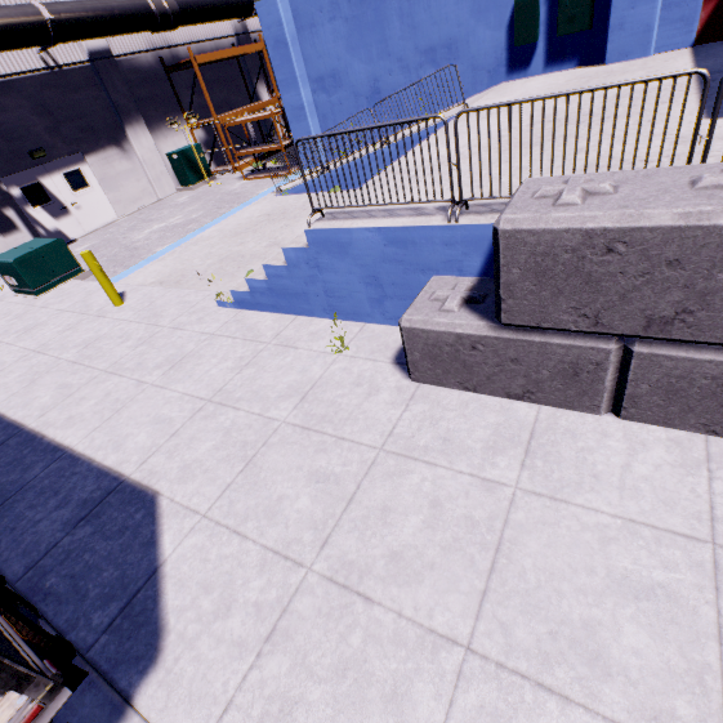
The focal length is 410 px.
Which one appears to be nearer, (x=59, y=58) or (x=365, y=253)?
(x=365, y=253)

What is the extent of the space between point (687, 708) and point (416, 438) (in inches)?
95.2

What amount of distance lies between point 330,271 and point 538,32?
32.7 feet

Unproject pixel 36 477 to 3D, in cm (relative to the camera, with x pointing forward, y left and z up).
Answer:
(480, 382, -136)

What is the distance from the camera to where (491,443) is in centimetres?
376

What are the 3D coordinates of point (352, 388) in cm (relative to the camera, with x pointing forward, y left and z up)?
(481, 11, -32)

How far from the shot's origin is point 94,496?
4.34 m

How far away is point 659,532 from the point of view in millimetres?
2871

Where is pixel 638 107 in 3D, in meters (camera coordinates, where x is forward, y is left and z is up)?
(6.38, -4.24, 3.89)

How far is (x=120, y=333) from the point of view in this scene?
750 cm

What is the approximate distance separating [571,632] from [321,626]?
161cm

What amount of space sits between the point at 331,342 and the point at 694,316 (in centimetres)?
374

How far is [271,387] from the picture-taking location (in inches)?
204

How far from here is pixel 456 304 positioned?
4110 millimetres

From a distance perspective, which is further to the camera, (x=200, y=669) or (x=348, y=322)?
(x=348, y=322)

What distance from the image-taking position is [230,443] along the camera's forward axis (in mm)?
4524

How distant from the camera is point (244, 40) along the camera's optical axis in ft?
67.1

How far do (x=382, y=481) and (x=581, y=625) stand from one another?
1733 millimetres

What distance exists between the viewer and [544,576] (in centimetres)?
281

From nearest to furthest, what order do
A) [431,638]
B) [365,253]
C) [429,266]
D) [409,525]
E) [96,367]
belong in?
1. [431,638]
2. [409,525]
3. [429,266]
4. [365,253]
5. [96,367]

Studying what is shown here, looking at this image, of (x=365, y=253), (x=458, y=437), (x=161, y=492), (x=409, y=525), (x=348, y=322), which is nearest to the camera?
(x=409, y=525)

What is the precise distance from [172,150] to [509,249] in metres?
19.8
